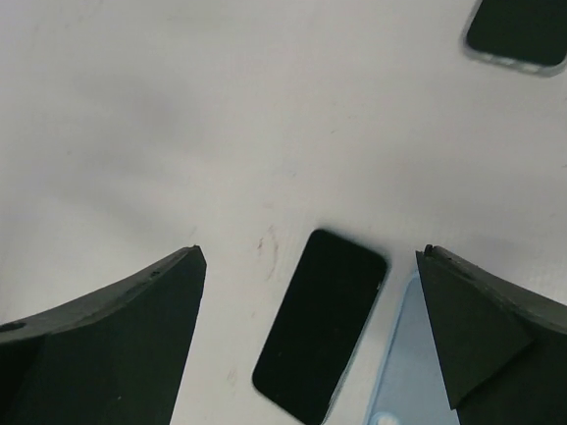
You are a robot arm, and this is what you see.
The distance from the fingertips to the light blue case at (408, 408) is 0.18 m.
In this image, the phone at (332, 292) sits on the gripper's right.
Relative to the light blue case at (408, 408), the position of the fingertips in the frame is higher.
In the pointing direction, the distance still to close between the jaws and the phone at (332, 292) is 0.05 m.
